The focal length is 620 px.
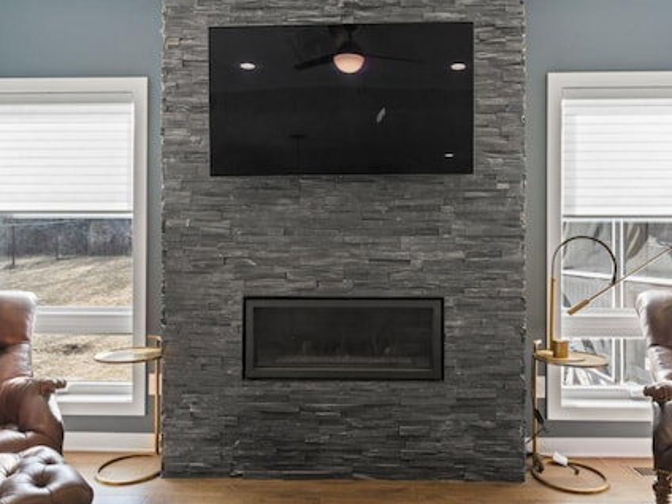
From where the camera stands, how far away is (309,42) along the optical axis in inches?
120

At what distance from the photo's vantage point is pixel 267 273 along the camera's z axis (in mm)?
3143

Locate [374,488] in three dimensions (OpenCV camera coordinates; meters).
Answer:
(0.19, 1.15, 3.01)

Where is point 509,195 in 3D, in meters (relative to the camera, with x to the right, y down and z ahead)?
(0.87, -0.28, 3.09)

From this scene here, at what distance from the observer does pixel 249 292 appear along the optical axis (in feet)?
10.3

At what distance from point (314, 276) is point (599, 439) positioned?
186 cm

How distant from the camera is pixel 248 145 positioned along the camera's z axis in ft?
10.1

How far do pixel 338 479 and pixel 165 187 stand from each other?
1.71 meters

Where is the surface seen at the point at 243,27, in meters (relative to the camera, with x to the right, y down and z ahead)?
(-0.46, -1.11, 3.08)

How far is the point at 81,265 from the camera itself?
3.66 metres

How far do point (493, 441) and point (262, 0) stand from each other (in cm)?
250

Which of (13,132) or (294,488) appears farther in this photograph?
(13,132)

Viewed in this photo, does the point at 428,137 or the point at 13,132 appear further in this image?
the point at 13,132

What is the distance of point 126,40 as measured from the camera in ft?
11.7

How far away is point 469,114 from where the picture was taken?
3040mm

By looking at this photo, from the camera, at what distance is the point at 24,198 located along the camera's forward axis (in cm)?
357

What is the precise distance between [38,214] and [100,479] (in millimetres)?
1525

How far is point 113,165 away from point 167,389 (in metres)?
1.32

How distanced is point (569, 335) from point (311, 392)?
151 centimetres

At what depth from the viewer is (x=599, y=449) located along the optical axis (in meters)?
3.45
